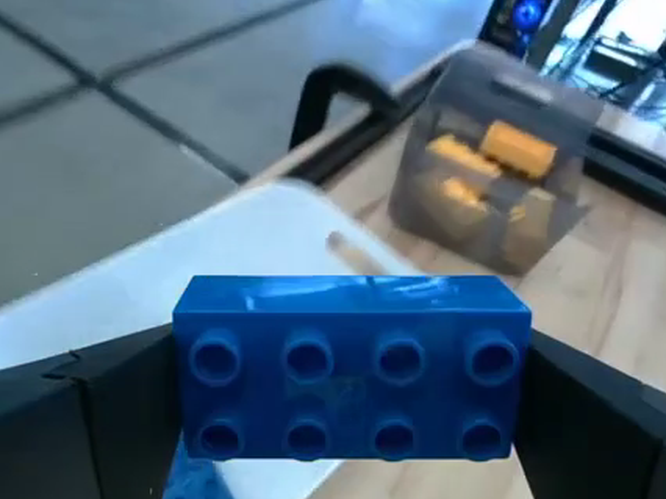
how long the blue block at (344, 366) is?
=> Best guess, 6.2 centimeters.
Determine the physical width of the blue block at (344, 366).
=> Around 3.5 centimeters across.
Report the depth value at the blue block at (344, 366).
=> The depth is 9.4 centimeters.
